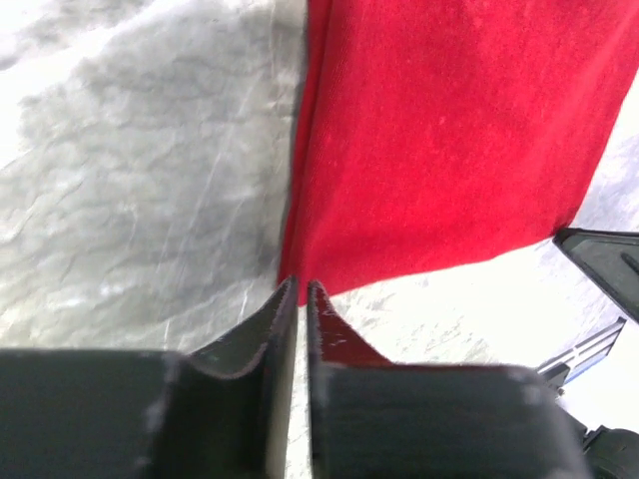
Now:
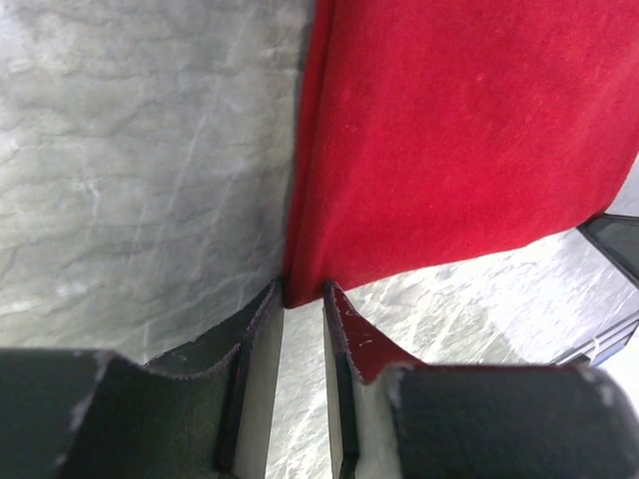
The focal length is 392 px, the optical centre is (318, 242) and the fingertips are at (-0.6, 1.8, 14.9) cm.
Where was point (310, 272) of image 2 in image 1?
[300, 279]
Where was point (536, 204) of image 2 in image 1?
[499, 222]
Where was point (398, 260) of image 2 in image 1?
[377, 270]
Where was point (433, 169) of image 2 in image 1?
[406, 194]
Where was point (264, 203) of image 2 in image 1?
[265, 222]
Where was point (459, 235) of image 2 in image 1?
[431, 248]
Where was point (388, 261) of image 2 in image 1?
[368, 271]
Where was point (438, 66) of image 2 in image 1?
[407, 112]
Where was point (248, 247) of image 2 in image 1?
[251, 258]
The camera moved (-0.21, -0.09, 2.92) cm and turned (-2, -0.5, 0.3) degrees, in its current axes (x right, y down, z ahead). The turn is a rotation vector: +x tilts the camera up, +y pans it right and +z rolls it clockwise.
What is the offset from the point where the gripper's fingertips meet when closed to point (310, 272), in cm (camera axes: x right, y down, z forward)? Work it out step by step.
In image 1: (300, 279)
Lens distortion: small
Without the rotation = (300, 279) rotated by (2, 0.5, -0.3) degrees = (304, 265)
Parallax in y = 265 - 272 = -7 px, too small to triangulate
Estimated depth ≈ 15.0 cm
Right of the camera = (x - centre x) · depth / focal length = (310 - 318) · 15.0 / 392 = -0.3 cm
Down from the camera = (y - centre y) · depth / focal length = (272 - 242) · 15.0 / 392 = 1.1 cm
Offset = (right, down, depth) - fingertips = (-0.3, 1.1, 15.0) - (-0.6, 1.8, 14.9) = (0.3, -0.7, 0.1) cm
Would closing now pinch that exact spot? maybe
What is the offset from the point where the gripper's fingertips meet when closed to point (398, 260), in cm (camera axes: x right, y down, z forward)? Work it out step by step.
In image 1: (377, 270)
Lens distortion: small, but the parallax is too slight for a reliable depth
Estimated depth ≈ 18.1 cm
Right of the camera = (x - centre x) · depth / focal length = (398 - 318) · 18.1 / 392 = 3.7 cm
Down from the camera = (y - centre y) · depth / focal length = (260 - 242) · 18.1 / 392 = 0.8 cm
Offset = (right, down, depth) - fingertips = (3.7, 0.8, 18.1) - (-0.6, 1.8, 14.9) = (4.3, -1.0, 3.2) cm
Would closing now pinch that exact spot? no
